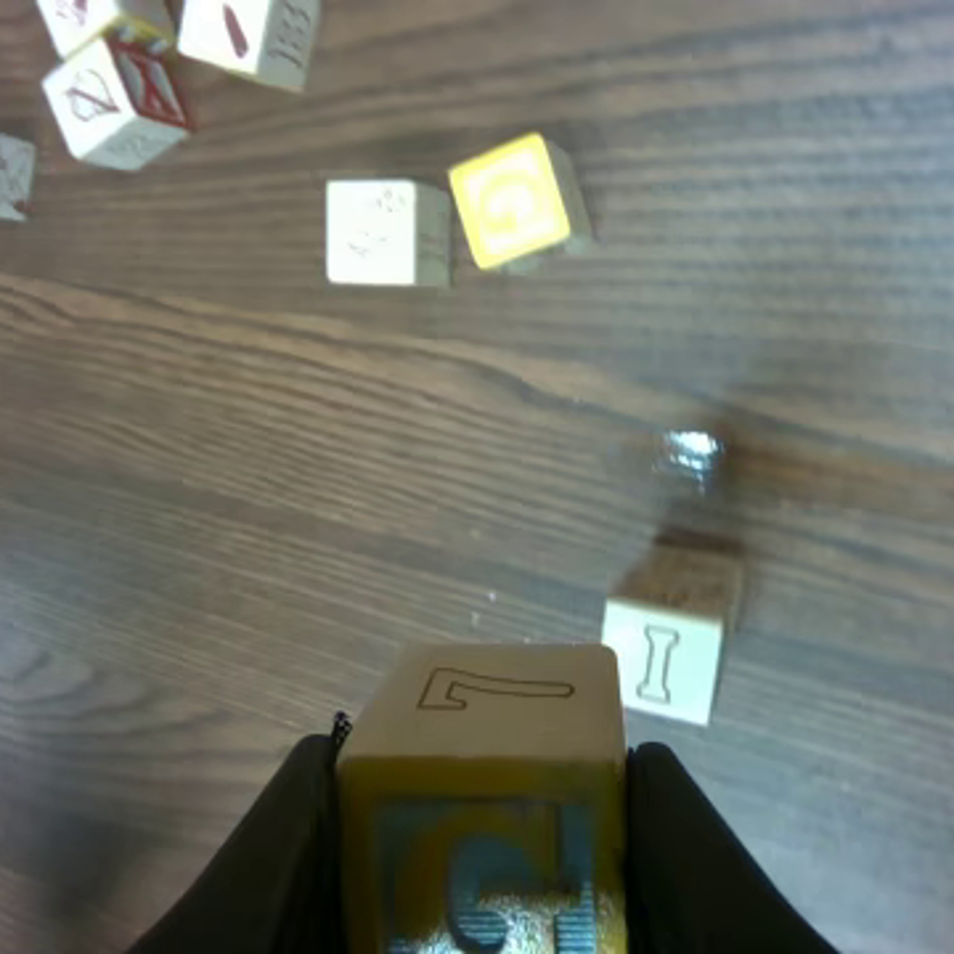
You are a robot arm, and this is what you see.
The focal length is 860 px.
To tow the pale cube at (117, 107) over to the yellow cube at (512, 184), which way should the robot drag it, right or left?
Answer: right
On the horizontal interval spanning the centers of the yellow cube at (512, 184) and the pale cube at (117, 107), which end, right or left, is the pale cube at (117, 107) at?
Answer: left
